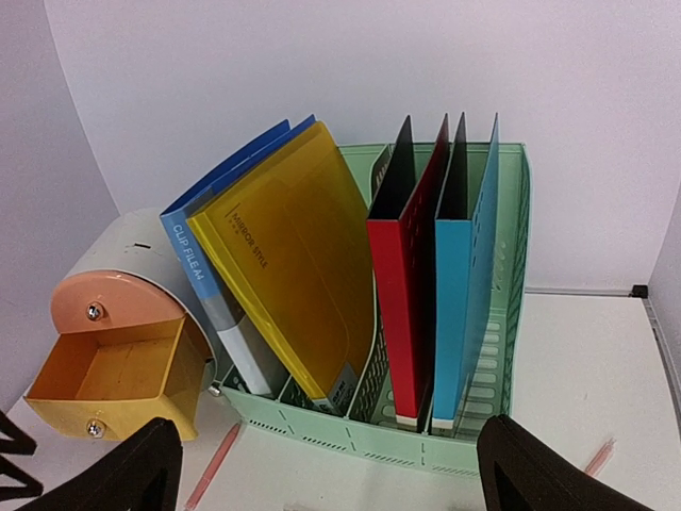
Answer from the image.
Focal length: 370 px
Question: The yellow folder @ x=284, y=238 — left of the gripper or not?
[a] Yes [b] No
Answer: a

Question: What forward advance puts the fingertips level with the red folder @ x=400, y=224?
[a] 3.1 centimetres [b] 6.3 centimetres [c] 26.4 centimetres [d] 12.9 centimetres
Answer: d

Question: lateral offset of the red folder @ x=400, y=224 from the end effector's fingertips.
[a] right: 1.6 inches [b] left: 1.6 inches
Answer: a

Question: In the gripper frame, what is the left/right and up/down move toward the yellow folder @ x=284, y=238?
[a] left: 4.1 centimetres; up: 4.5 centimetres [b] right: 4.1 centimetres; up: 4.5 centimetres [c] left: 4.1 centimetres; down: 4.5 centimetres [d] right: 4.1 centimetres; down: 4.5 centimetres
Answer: c

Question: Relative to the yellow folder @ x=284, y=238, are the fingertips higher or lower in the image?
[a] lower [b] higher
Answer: a

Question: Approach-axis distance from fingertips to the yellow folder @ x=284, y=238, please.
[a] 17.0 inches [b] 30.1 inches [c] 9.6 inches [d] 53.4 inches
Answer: c

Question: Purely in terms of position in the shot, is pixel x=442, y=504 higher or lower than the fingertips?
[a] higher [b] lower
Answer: b

